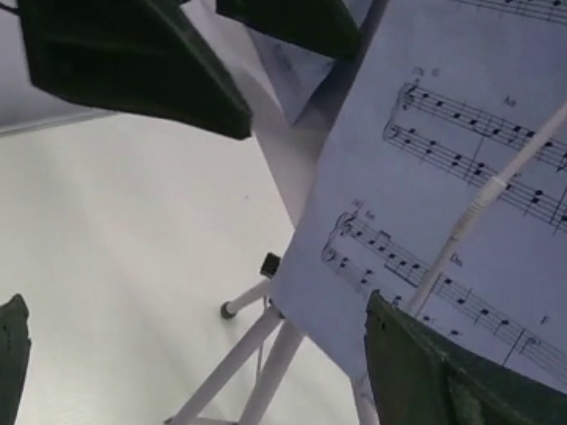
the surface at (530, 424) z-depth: 7.8 cm.
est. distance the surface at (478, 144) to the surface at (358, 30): 8.4 cm.
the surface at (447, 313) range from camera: 20.3 cm.
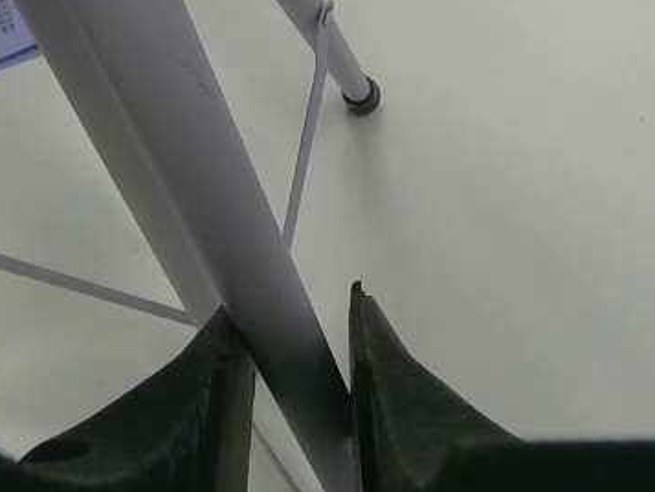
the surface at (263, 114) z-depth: 39.5 cm.
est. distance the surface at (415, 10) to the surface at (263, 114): 11.6 cm.
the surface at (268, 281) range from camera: 11.9 cm.
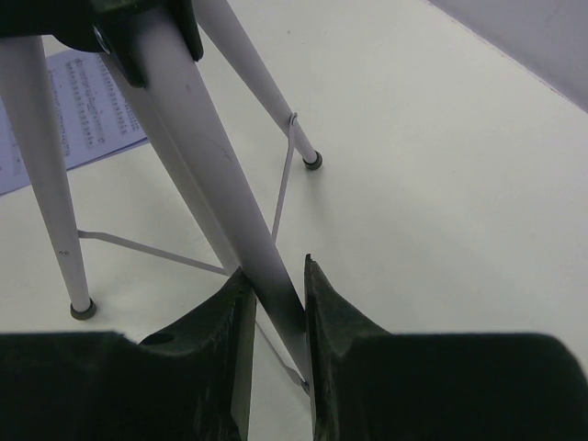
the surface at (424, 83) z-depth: 45.1 cm.
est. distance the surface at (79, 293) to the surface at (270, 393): 16.7 cm.
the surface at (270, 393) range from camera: 29.3 cm.
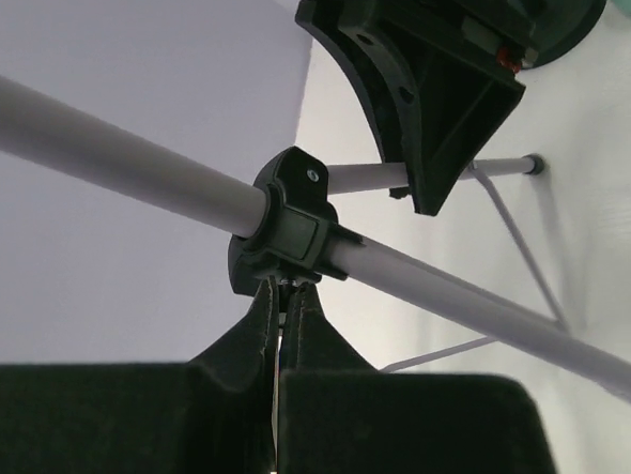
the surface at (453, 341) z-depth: 40.4 cm.
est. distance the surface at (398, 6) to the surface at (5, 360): 53.7 cm.
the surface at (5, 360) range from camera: 46.1 cm.
